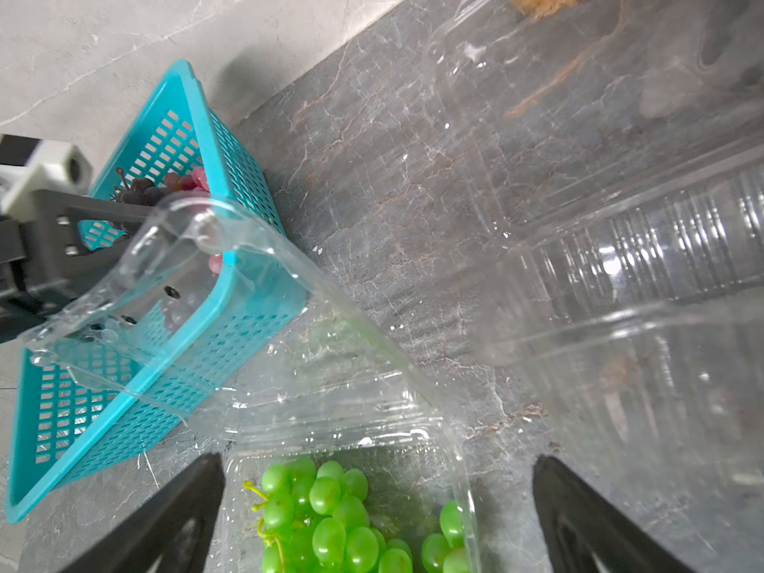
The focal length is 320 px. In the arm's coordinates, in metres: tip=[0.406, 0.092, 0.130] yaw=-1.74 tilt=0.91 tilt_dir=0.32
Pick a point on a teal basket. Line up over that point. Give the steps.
Teal basket: pixel (171, 136)
Spot straight below the gripper: (487, 433)
Error right in the image: about -0.277 m
Error up in the image: about 0.256 m
Image right, in the arm's axes = (cos(yaw), sin(yaw)) = (cos(-1.74), sin(-1.74)) = (-0.168, -0.986)
Image up, in the arm's axes = (-sin(yaw), cos(yaw)) = (0.986, -0.168)
Move = error right * image right + error up * image up = -0.277 * (-0.168, -0.986) + 0.256 * (0.986, -0.168) = (0.299, 0.230) m
New position = tip + move = (0.406, 0.092) + (0.299, 0.230) = (0.705, 0.322) m
Distance to move = sqrt(0.299^2 + 0.230^2) = 0.377 m
Lined up before moving (within 0.02 m)? 0.377 >= 0.02, so no
